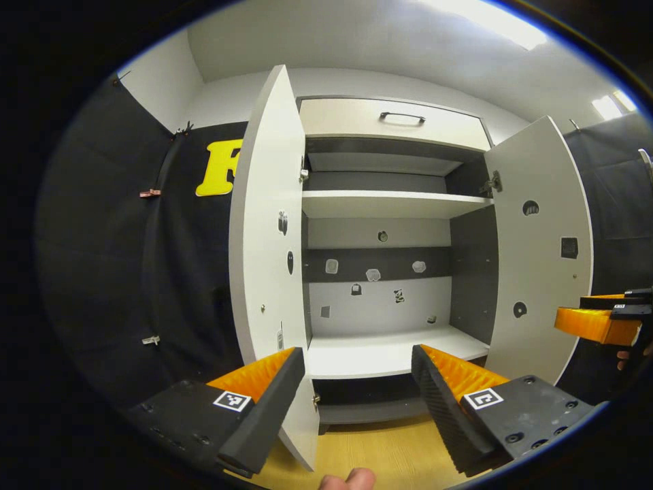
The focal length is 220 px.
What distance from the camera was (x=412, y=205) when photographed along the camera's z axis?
524 mm

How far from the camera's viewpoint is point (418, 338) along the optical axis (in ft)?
1.972

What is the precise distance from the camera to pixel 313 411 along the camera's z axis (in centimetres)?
35.6

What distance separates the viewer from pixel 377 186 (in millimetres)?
715

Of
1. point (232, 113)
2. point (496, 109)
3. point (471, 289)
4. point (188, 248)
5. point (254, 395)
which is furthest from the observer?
point (496, 109)

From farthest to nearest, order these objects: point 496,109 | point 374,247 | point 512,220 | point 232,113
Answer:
point 496,109, point 232,113, point 374,247, point 512,220

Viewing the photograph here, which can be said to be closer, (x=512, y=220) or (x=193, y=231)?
(x=512, y=220)

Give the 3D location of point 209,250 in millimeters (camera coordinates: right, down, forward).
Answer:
(-469, 23, 786)

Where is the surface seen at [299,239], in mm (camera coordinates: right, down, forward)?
(-52, -13, 423)

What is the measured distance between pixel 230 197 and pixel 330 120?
539mm

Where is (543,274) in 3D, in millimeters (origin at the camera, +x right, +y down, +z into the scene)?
(396, 61, 251)

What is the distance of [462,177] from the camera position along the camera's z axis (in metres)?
0.575

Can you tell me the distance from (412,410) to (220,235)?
941mm

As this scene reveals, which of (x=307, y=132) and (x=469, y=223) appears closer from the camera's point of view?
(x=307, y=132)

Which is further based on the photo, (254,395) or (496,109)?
(496,109)

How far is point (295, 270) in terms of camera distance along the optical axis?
0.377 m

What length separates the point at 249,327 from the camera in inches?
6.61

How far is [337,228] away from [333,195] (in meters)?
0.280

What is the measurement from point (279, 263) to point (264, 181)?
118 millimetres

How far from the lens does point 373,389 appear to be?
0.544m

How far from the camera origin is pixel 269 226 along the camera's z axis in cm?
23.9

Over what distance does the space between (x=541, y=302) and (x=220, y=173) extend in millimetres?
1125

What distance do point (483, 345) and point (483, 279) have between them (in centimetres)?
21.9
